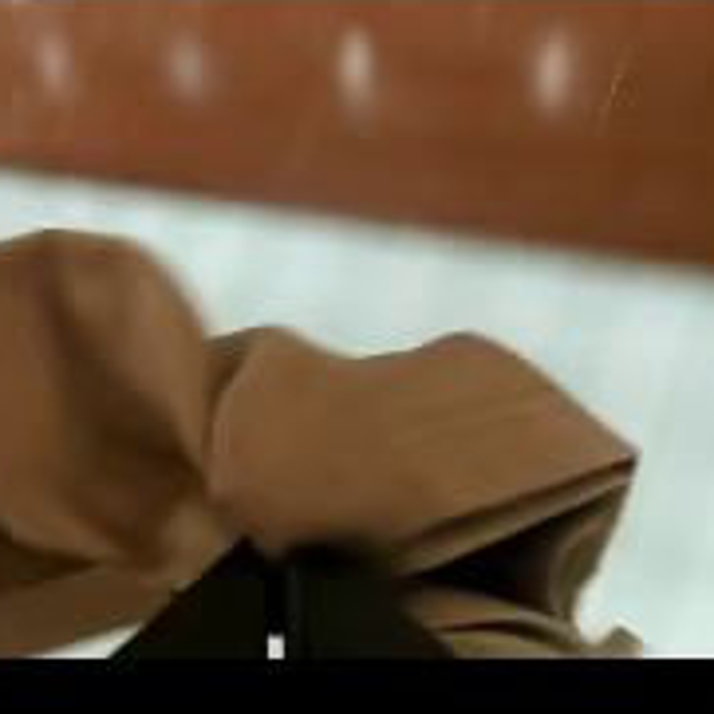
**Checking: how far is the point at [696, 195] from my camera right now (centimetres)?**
~54.1 centimetres

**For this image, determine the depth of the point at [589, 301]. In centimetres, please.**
~54.3 centimetres

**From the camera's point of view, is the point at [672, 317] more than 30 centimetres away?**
Yep

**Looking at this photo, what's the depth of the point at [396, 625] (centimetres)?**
~13.9 centimetres

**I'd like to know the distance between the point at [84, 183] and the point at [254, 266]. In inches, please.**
~7.6 inches

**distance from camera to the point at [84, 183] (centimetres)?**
~73.5 centimetres

